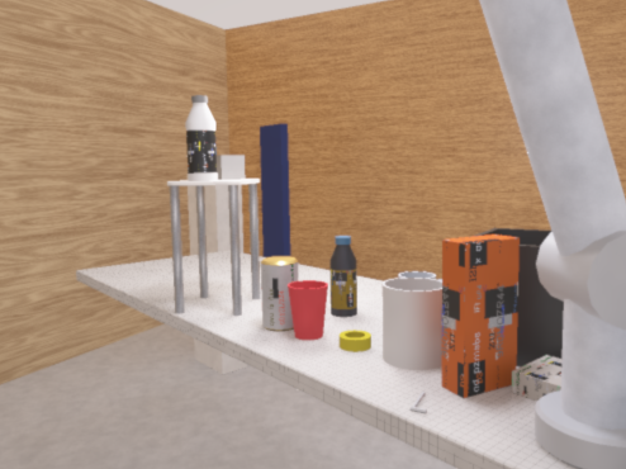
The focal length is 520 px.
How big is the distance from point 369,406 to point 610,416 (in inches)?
9.99

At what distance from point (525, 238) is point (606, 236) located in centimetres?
43.5

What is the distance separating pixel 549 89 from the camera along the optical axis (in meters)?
0.440

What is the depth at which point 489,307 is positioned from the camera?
62.8cm

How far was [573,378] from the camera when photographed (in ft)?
1.623

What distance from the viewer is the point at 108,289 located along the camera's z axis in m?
1.305

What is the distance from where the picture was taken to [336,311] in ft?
3.219

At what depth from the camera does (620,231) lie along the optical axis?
1.486ft

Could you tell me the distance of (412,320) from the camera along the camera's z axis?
2.321 ft

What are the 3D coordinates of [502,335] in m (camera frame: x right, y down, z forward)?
(0.235, 0.125, 0.643)

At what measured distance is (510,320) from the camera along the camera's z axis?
2.120ft

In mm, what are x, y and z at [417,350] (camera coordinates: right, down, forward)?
(144, 159, 711)
